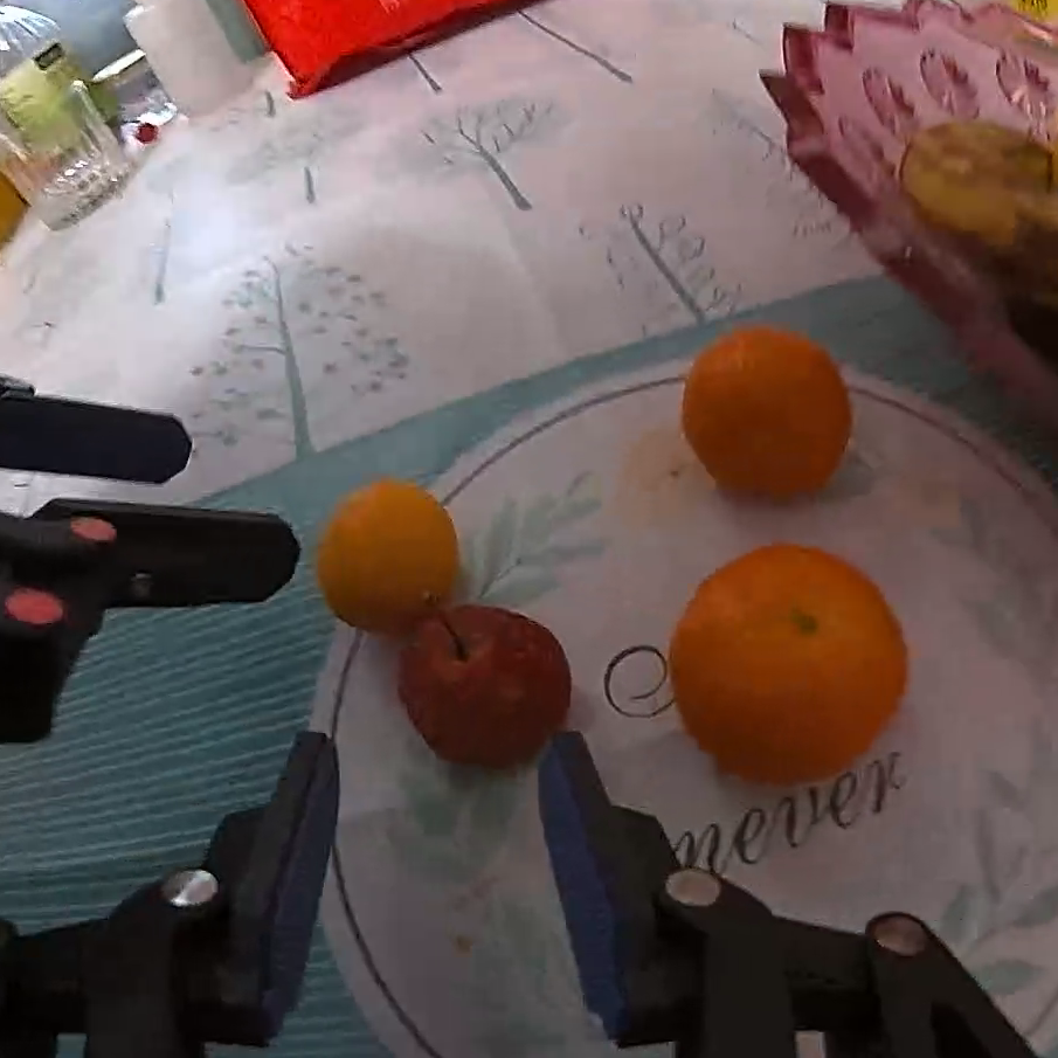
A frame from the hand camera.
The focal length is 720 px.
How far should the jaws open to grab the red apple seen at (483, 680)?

~35 mm

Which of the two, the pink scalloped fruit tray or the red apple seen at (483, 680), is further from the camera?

The pink scalloped fruit tray

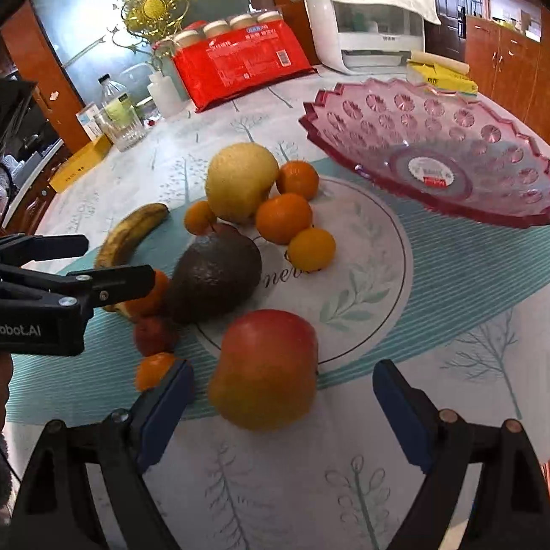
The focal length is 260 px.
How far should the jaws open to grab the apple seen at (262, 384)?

~52 mm

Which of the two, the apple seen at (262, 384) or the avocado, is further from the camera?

The avocado

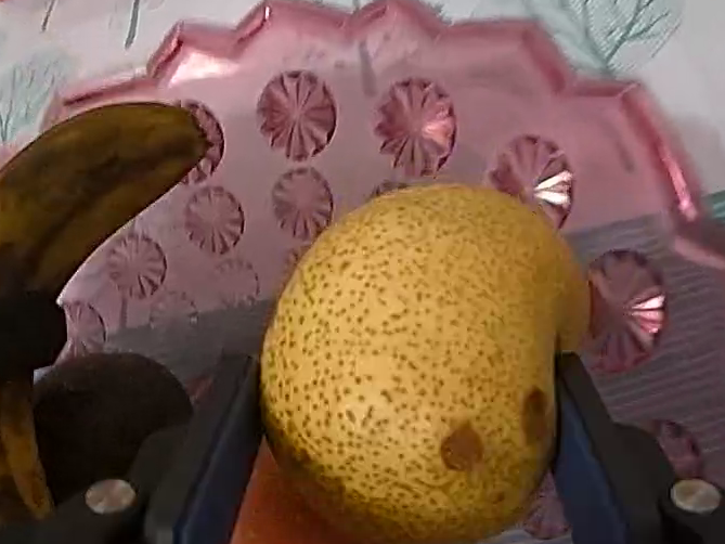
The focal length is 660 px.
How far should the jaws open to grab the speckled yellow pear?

~49 mm

